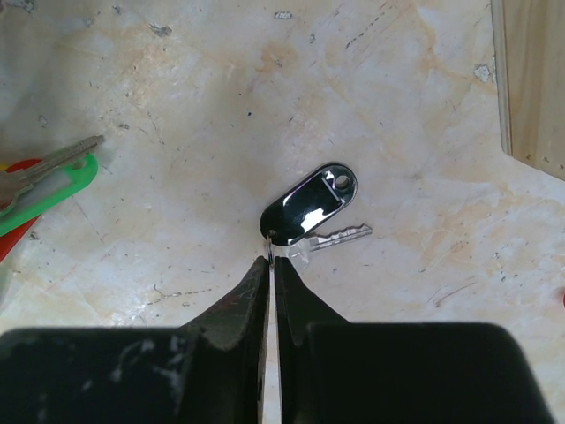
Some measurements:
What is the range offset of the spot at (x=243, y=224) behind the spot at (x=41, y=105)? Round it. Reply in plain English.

It's 3 centimeters deeper.

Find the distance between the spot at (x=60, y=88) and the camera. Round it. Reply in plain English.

Roughly 12 centimeters from the viewpoint.

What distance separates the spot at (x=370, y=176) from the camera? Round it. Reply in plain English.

Maybe 16 centimeters.

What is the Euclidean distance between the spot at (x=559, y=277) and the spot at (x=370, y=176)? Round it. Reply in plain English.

Somewhere around 15 centimeters.

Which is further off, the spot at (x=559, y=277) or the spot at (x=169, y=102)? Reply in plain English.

The spot at (x=559, y=277) lies farther out.

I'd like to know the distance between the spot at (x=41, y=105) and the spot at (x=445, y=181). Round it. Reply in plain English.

~17 centimeters

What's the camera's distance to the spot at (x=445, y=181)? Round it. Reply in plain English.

Close to 16 centimeters.

